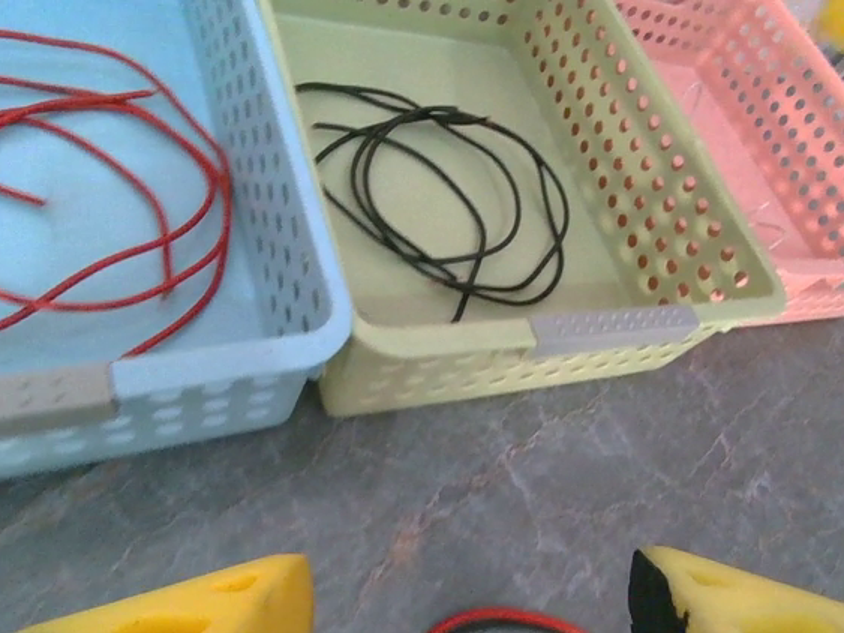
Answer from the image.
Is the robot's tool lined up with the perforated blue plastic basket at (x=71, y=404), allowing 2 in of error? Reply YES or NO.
NO
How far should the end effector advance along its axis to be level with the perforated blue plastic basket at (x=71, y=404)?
1.9 in
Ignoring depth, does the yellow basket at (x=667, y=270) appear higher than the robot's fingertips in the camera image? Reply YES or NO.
YES
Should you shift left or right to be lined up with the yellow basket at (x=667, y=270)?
right
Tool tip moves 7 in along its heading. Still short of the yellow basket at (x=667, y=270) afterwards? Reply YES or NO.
YES
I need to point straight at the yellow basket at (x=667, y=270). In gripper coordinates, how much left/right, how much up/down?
4.3 in to the right / 1.0 in down
